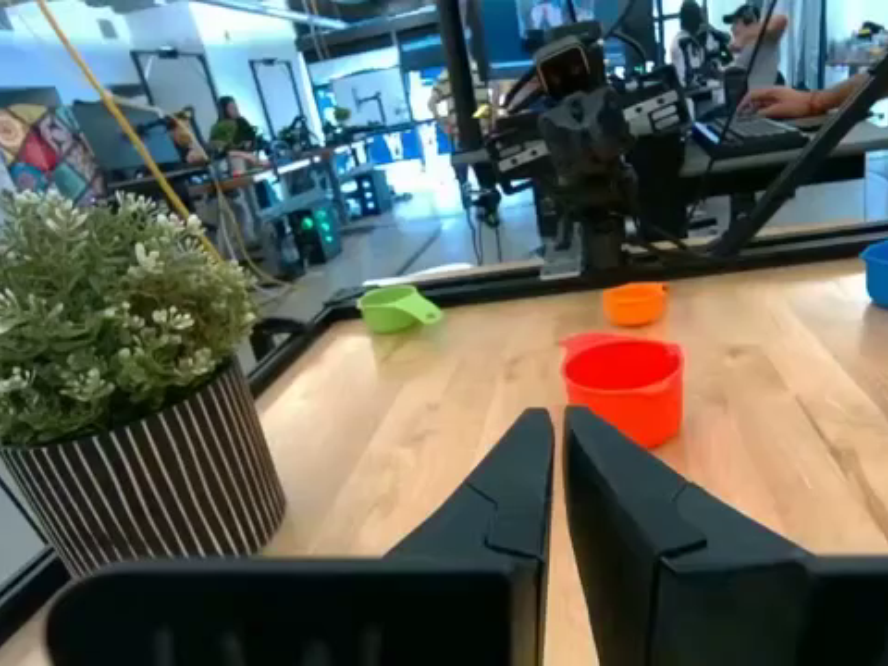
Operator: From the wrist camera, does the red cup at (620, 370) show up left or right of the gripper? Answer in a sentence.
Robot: In the photo, the red cup at (620, 370) is found to the right of the gripper.
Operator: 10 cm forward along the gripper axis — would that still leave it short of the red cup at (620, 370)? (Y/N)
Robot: Y
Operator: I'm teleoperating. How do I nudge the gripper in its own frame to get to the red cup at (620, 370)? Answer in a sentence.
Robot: The TCP reaches the red cup at (620, 370) after a tool-frame translation of 7.8 cm right, 12.6 cm down and 33.0 cm forward.
